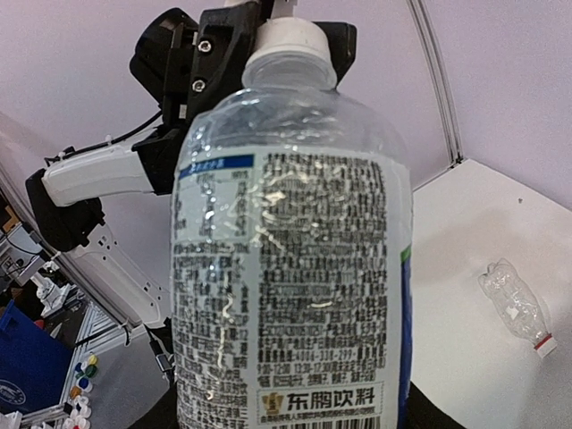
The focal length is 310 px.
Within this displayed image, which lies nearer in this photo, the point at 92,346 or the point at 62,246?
the point at 62,246

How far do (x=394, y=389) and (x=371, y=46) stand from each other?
0.683 metres

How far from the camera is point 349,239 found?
5.8cm

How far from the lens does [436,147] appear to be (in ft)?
2.422

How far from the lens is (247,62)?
0.309 feet

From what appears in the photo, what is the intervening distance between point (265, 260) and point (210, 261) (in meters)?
0.011

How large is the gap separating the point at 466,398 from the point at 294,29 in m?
0.439

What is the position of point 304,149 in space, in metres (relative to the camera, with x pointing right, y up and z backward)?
(0.003, 0.013, -0.061)

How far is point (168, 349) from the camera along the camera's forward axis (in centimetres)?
46.8

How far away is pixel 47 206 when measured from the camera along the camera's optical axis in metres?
0.320

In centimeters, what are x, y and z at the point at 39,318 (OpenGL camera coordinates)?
(-116.3, -49.4, -104.3)

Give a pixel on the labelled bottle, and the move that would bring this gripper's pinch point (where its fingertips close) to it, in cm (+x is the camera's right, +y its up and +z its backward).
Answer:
(288, 269), offset (-0.1, 4.2, 3.8)

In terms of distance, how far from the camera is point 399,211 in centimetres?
6.3

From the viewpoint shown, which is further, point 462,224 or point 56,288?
point 56,288

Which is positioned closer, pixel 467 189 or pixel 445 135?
pixel 467 189

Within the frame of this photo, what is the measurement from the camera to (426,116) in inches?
27.21

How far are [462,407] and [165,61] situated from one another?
1.656 feet

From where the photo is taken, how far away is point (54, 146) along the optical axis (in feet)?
1.671
